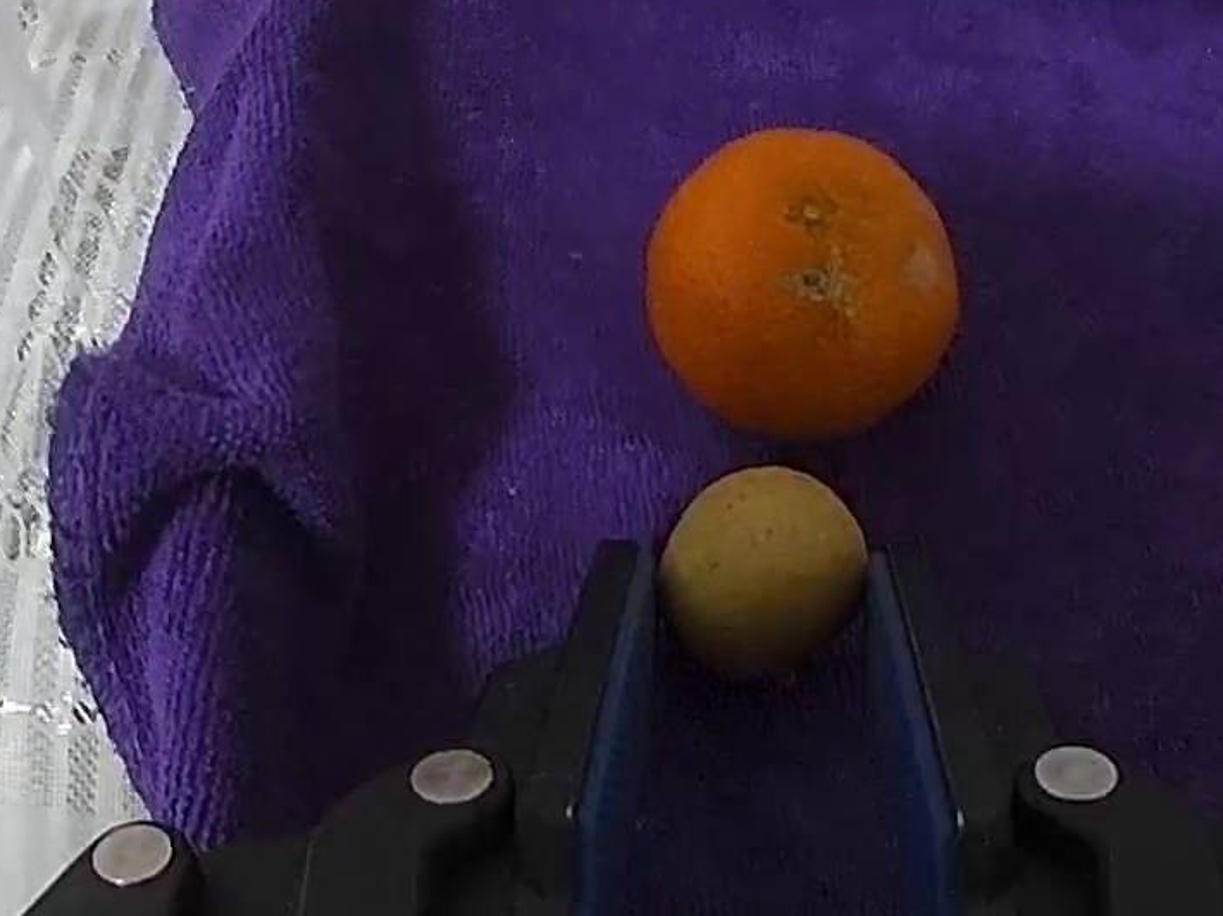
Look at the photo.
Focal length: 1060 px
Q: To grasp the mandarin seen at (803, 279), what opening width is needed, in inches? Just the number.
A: 1.6
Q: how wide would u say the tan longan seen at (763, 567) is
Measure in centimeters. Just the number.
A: 2.5
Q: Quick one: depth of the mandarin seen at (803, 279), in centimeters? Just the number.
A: 12.8
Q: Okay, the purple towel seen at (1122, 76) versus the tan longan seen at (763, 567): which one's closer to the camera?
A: tan longan
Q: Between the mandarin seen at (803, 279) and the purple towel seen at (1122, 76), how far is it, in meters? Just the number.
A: 0.110
